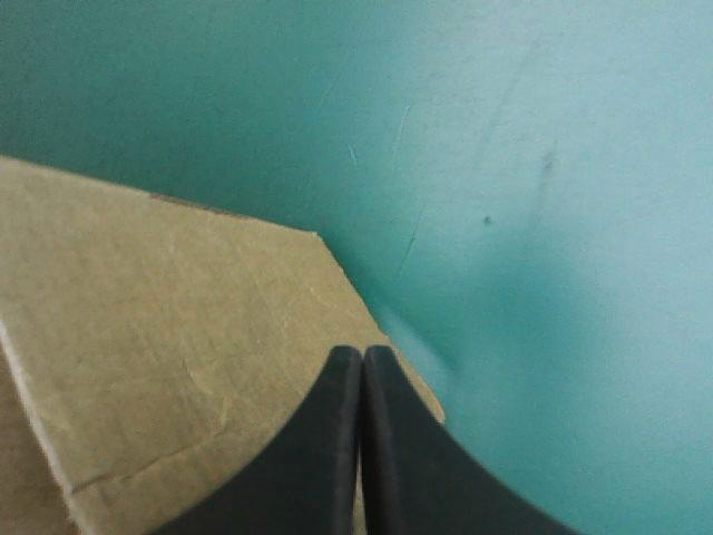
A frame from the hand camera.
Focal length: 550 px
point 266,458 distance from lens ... 7.6 centimetres
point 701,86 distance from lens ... 23.4 centimetres
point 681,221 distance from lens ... 23.7 centimetres
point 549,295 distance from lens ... 25.3 centimetres
